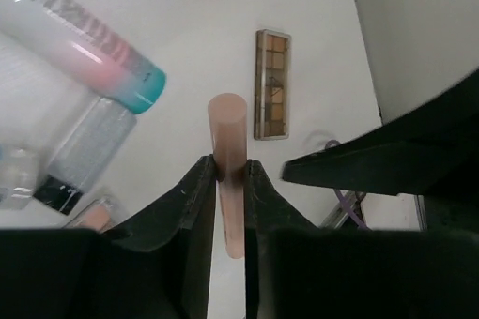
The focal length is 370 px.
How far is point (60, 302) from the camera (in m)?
0.032
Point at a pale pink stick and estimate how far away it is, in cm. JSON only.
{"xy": [228, 106], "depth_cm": 11.6}
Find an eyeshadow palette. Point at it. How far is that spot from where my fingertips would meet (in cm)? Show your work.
Where the fingertips would meet: at (228, 165), depth ≈ 14.9 cm
Eyeshadow palette: at (271, 43), depth ≈ 43.5 cm
Ahead = object depth − fingertip depth = 43.5 − 14.9 = 28.6 cm
Right of the fingertips ≈ 4.0 cm
Down from the fingertips ≈ -11.2 cm
Distance = √(ahead² + right² + down²) = √(28.6² + 4.0² + (-11.2)²) = 31.0 cm
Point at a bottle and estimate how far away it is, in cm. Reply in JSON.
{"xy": [19, 0], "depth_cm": 22.5}
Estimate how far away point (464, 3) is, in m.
0.553
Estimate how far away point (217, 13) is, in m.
0.384
